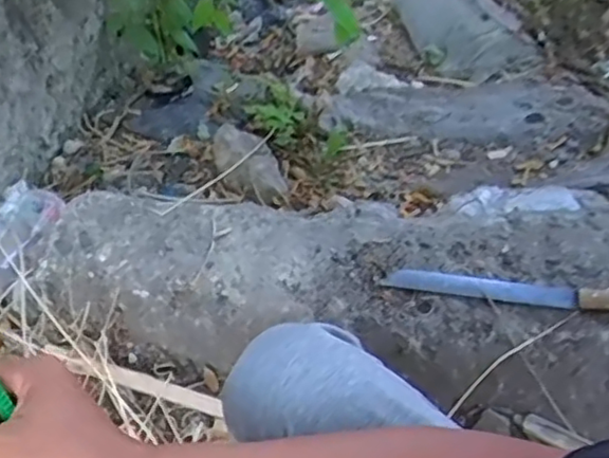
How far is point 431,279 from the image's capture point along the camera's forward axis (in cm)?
89.2

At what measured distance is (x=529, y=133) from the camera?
1333 millimetres

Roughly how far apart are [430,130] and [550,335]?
0.584 m

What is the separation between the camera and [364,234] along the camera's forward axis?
0.943m

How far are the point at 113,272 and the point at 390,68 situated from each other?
0.901m

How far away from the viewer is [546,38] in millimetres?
1660

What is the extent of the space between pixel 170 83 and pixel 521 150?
749 mm

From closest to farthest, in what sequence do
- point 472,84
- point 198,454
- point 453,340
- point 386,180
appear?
point 198,454 → point 453,340 → point 386,180 → point 472,84

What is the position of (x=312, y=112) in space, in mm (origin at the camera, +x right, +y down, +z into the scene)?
(14, -215, 1296)

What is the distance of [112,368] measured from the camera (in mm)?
864

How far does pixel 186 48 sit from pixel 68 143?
1.358 ft

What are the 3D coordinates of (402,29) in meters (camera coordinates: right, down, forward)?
(0.237, -0.486, 1.732)

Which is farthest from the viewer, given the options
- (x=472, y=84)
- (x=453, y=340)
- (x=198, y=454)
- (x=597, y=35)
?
(x=597, y=35)

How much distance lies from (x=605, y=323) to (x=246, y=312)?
17.37 inches

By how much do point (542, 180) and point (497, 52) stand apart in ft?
1.449

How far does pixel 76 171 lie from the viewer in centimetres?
128.7

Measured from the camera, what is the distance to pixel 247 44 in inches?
69.48

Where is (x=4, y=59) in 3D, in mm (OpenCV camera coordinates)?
(-497, -280, 1136)

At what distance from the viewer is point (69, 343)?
878 mm

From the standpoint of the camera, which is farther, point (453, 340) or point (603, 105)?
point (603, 105)

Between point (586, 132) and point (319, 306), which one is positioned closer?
point (319, 306)

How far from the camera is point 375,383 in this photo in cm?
48.2

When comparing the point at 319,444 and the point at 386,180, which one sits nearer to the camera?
the point at 319,444
